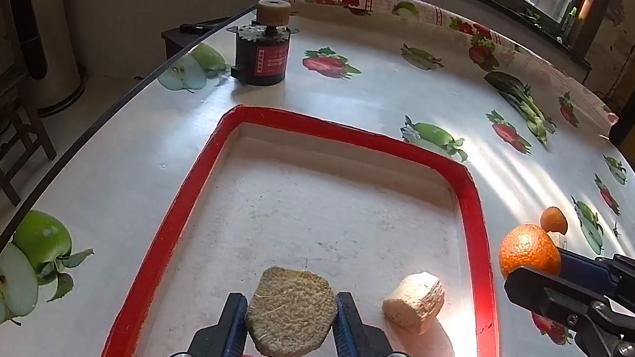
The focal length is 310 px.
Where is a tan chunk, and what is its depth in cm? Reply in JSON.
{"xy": [291, 310], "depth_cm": 10.3}
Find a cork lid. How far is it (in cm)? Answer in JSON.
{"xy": [271, 12], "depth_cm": 25.5}
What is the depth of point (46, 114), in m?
1.35
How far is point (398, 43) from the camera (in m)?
0.46
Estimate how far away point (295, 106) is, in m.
0.30
